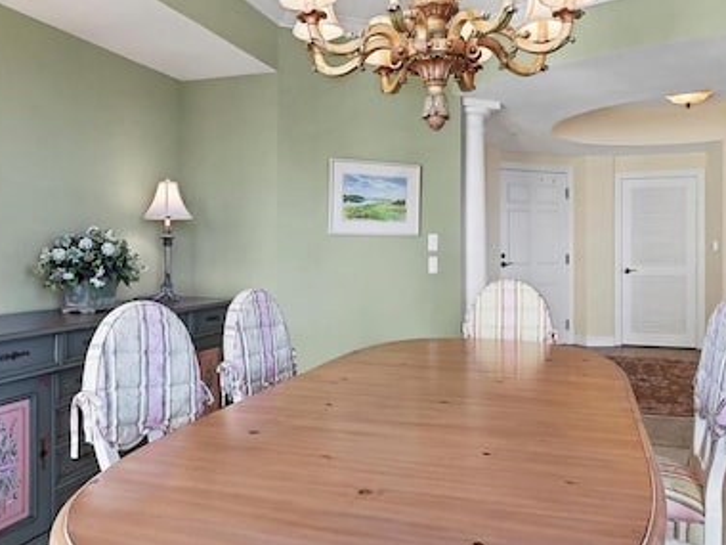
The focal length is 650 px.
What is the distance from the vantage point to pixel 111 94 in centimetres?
347

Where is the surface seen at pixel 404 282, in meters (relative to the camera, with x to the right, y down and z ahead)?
(0.27, 0.06, 4.23)

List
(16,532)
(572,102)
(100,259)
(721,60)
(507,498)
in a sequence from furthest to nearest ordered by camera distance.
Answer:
(572,102)
(721,60)
(100,259)
(16,532)
(507,498)

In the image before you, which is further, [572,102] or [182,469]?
[572,102]

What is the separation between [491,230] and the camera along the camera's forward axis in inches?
261

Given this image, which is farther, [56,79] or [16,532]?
[56,79]

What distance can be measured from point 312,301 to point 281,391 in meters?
2.09

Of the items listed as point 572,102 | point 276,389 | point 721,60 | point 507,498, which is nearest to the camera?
point 507,498

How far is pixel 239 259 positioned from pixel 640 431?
2823 mm

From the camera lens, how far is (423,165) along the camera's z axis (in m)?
4.27

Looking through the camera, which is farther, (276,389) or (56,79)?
(56,79)

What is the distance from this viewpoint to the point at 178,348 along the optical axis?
1.88 m

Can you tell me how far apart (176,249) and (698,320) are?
5285 mm

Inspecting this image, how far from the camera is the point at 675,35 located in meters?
3.23

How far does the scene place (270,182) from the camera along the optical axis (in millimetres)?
3838

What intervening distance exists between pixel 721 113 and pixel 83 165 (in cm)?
542

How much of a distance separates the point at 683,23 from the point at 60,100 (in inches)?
122

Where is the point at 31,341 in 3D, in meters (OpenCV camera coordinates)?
(-1.17, 0.24, 2.32)

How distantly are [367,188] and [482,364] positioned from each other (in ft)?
6.53

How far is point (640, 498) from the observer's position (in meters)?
1.10

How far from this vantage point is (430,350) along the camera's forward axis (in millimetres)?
2647

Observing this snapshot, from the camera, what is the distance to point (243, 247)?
3930mm

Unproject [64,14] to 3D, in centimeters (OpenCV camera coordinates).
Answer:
(-134, -116, 290)
